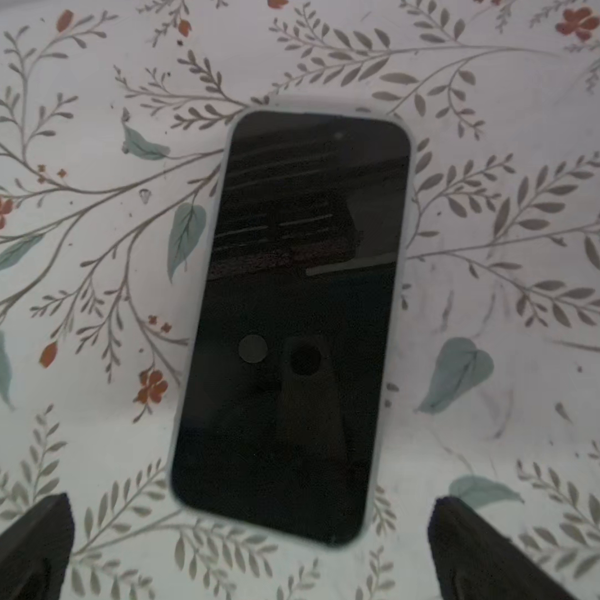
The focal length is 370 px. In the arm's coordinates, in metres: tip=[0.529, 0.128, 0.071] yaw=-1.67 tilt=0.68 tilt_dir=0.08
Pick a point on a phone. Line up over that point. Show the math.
Phone: pixel (274, 455)
Where the gripper would land: (266, 479)
Error right in the picture ~ 0.002 m
Error up in the picture ~ 0.008 m
Picture right, in the arm's axes = (cos(yaw), sin(yaw)) = (cos(-1.67), sin(-1.67)) = (-0.099, -0.995)
Picture up, in the arm's axes = (-sin(yaw), cos(yaw)) = (0.995, -0.099)
Move = error right * picture right + error up * picture up = 0.002 * (-0.099, -0.995) + 0.008 * (0.995, -0.099) = (0.008, -0.003) m
Goal = tip + move = (0.529, 0.128) + (0.008, -0.003) = (0.537, 0.125) m
Distance to move = sqrt(0.008**2 + (-0.003)**2) = 0.009 m
Lined up already (within 0.02 m)? 0.009 < 0.02, so yes
